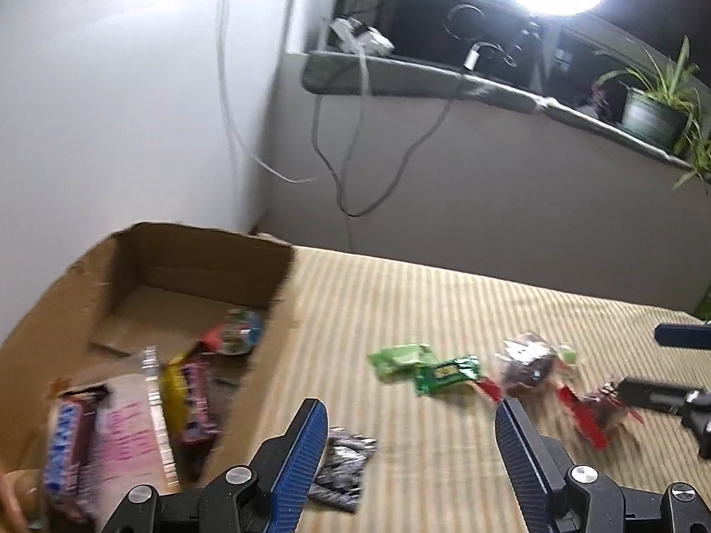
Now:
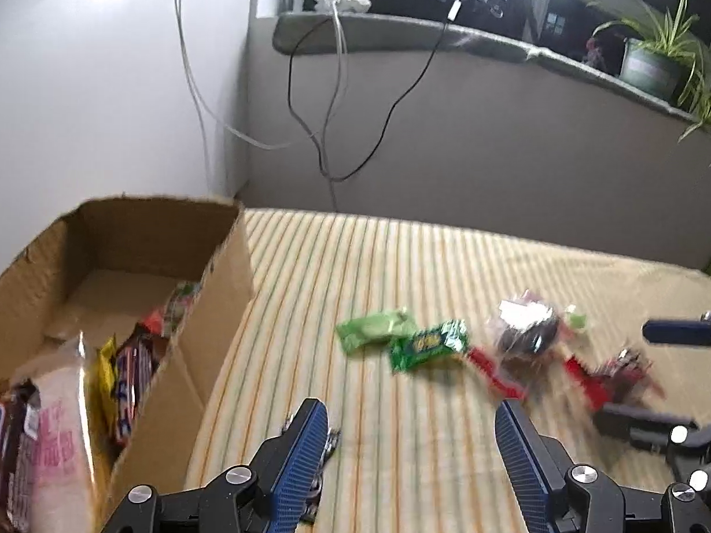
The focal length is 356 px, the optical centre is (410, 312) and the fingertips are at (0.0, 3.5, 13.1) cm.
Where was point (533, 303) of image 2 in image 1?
[532, 342]
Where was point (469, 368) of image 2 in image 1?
[479, 393]
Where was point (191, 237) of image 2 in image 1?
[242, 267]
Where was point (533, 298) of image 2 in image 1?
[532, 337]
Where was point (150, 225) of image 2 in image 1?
[201, 252]
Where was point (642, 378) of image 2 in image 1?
[622, 406]
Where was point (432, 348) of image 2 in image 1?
[449, 376]
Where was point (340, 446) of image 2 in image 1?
[376, 452]
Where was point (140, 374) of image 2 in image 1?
[208, 386]
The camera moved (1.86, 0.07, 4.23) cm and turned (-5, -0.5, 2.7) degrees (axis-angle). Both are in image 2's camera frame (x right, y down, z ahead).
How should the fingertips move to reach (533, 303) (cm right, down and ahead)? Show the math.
Match in image 1: (532, 342)
Lens distortion: small
Without the rotation = (532, 342) rotated by (5, 0.5, -2.7) degrees = (536, 305)
Parallax in x = 536 − 533 = 3 px, too small to triangulate
Depth by eye ≈ 22.7 cm
Right of the camera ≈ 8.1 cm
Down from the camera ≈ -0.6 cm
From the fingertips = (right, down, depth) − fingertips = (8.1, -0.6, 22.7) − (0.0, 3.5, 13.1) = (8.1, -4.1, 9.6) cm
If I closed now, would that point be between the fingertips? no
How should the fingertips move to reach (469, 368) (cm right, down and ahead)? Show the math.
Match in image 1: (479, 393)
Lens distortion: too large to triangulate
Depth by eye ≈ 20.7 cm
Right of the camera = (x − centre x) × depth / focal length = (469 − 410) × 20.7 / 356 = 3.4 cm
Down from the camera = (y − centre y) × depth / focal length = (368 − 312) × 20.7 / 356 = 3.3 cm
From the fingertips = (right, down, depth) − fingertips = (3.4, 3.3, 20.7) − (0.0, 3.5, 13.1) = (3.4, -0.2, 7.6) cm
If I closed now, would that point be between the fingertips? no
